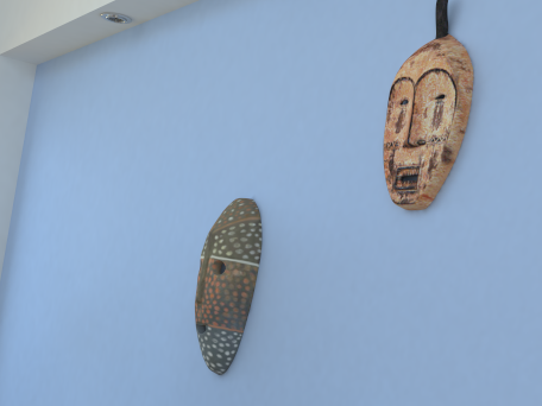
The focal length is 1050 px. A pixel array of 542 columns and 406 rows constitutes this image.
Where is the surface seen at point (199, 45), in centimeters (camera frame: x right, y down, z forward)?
(-25, -55, 369)

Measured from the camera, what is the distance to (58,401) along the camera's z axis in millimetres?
4158

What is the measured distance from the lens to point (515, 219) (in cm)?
227

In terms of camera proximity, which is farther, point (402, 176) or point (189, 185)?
point (189, 185)

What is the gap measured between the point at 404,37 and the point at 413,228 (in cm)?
51

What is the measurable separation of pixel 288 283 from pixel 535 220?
885mm

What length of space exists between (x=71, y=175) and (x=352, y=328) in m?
2.18

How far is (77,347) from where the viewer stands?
4098 millimetres

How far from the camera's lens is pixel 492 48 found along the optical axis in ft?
8.00

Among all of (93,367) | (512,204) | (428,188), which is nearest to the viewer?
(512,204)

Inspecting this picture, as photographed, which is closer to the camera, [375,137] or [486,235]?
[486,235]

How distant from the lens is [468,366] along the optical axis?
2.29 meters

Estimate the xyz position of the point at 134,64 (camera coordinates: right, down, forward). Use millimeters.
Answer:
(-535, -543, 4146)

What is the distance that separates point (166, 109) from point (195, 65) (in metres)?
0.22

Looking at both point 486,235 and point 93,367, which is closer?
point 486,235

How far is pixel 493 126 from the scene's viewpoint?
2.38 m

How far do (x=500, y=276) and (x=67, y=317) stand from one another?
2.40 meters

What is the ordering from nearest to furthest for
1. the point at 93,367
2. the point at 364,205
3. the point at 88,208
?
the point at 364,205
the point at 93,367
the point at 88,208

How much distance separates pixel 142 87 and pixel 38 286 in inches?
44.1

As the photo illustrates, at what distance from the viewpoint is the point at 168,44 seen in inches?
154

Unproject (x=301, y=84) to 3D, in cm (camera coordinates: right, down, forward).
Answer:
(8, -34, 308)

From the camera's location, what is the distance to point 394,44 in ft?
9.01

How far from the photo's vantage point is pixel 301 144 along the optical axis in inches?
119
